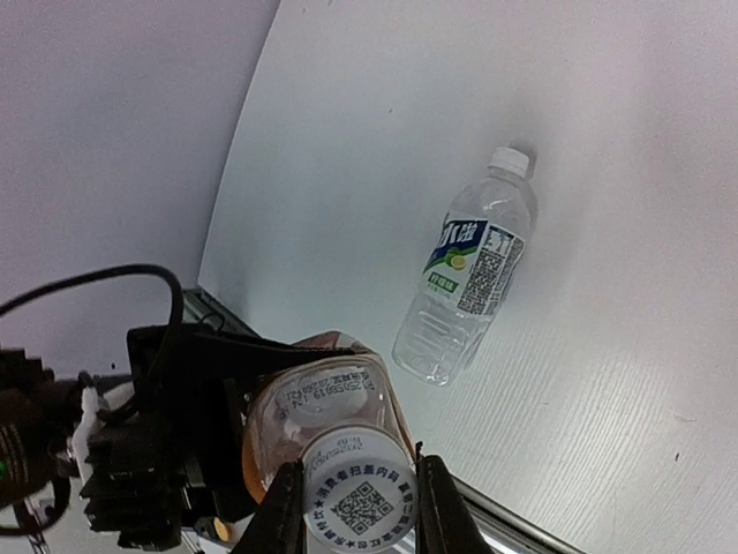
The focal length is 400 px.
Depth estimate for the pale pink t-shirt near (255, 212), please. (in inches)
pale pink t-shirt not visible
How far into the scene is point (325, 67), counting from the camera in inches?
19.7
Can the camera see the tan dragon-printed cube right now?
nope
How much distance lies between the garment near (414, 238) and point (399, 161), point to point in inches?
not visible
